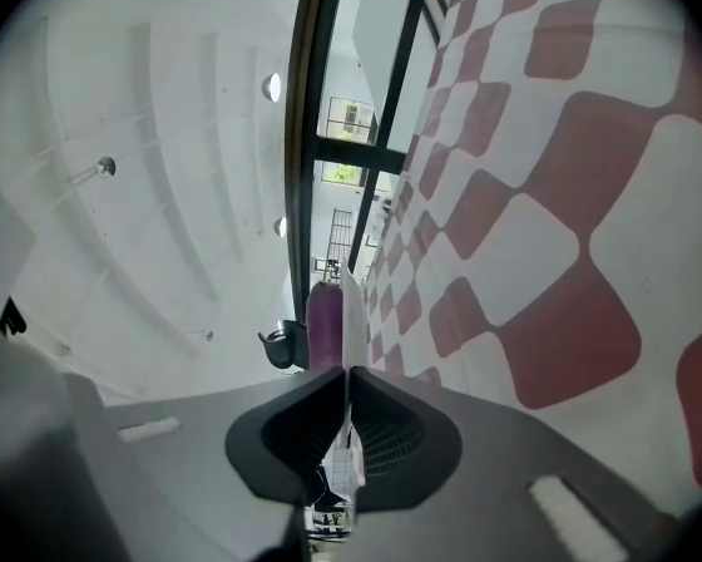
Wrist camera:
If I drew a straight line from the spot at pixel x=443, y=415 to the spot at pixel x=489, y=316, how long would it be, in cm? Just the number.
11.3
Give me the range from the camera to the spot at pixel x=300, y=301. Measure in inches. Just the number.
35.7
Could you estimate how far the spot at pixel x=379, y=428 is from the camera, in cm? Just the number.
7.9
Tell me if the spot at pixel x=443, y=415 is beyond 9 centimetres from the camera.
No.
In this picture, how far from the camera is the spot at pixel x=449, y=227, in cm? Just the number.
20.8
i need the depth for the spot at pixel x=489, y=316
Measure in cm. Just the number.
13.6
